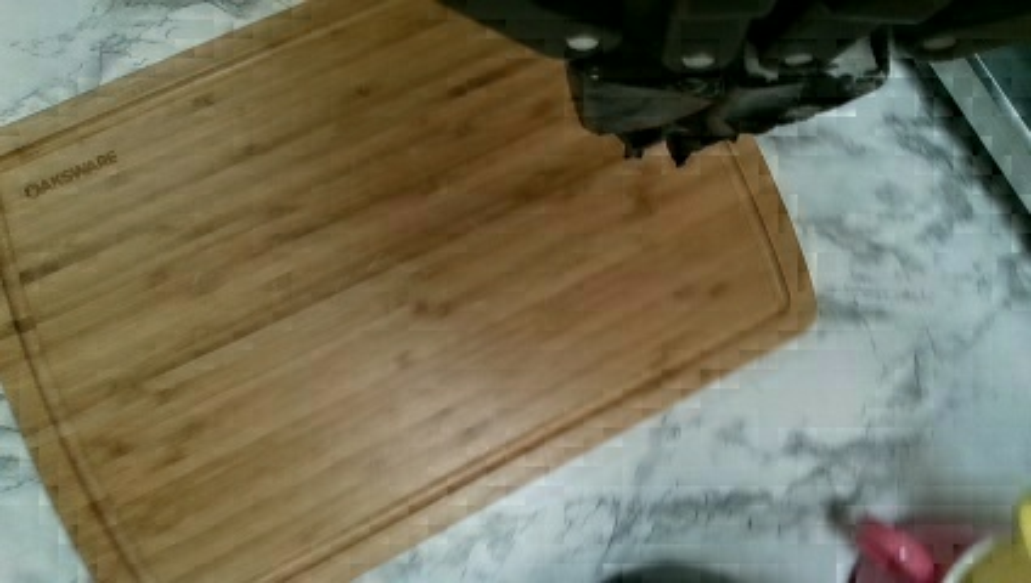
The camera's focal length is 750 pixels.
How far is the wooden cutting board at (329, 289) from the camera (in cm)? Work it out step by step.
Real size ≈ 35.2 cm
Edges: (21, 419), (633, 162)
Size in pixels = √((633 - 21)² + (419 - 162)²) = 664 px
Depth = focal length · real size / size in pixels = 750 · 35.2 / 664 = 39.8 cm
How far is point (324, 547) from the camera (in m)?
0.387
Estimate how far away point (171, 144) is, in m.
0.411
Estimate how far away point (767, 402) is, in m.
0.433
